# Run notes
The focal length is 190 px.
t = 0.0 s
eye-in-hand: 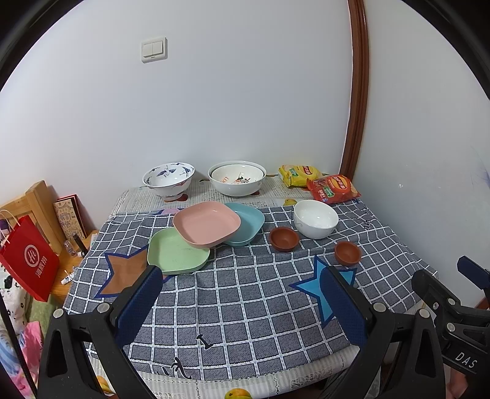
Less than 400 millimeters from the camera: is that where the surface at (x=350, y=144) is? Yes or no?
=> no
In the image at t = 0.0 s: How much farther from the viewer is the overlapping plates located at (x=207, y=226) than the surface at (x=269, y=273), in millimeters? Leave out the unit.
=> 71
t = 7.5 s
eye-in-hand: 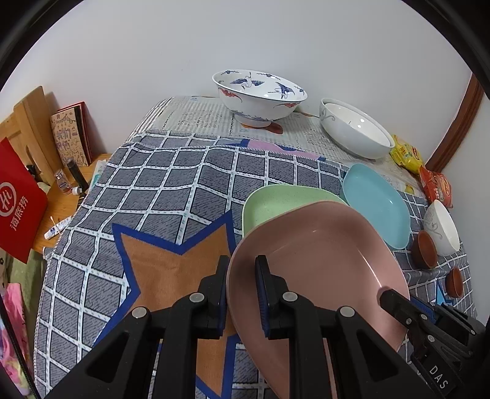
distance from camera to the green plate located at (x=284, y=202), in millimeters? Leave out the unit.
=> 216
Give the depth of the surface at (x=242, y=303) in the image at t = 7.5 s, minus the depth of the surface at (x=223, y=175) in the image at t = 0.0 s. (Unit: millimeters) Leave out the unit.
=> -574
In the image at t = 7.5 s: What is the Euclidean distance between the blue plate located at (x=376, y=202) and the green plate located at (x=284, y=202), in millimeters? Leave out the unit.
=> 185
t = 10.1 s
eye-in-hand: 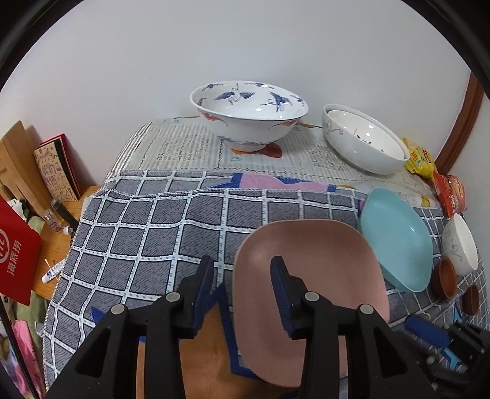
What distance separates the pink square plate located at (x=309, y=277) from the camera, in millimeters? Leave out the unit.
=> 159
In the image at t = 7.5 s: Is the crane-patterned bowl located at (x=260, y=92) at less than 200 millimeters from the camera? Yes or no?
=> no
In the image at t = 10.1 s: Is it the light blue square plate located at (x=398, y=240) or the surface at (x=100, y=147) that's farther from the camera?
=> surface at (x=100, y=147)
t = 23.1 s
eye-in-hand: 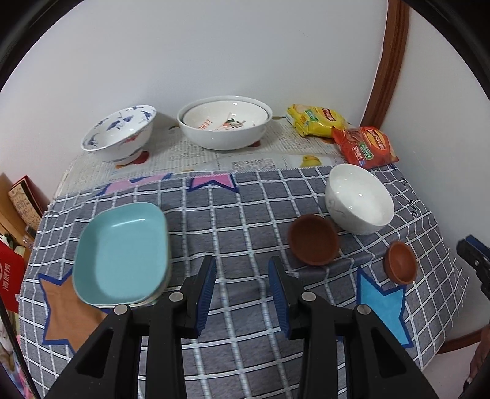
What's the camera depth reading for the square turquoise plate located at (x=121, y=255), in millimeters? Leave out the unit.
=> 214
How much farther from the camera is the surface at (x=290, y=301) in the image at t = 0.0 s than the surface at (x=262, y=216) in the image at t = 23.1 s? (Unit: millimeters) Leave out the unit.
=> 50
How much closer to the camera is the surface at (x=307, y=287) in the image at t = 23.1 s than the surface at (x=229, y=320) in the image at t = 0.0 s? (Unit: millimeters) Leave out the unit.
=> 84
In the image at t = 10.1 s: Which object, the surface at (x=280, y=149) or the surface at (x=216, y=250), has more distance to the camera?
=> surface at (x=280, y=149)
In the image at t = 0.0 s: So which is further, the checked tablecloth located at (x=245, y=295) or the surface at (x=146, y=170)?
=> surface at (x=146, y=170)
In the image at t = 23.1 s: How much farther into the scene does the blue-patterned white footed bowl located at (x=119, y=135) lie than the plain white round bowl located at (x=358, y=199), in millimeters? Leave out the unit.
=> 85
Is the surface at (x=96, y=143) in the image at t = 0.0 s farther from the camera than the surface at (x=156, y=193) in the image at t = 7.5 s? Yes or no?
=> yes
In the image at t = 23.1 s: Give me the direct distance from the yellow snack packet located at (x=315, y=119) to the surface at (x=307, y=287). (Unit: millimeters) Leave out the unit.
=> 371
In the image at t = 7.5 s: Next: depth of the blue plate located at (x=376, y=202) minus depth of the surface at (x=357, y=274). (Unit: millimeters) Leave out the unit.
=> 125
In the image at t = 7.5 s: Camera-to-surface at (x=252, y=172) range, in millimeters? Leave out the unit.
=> 240
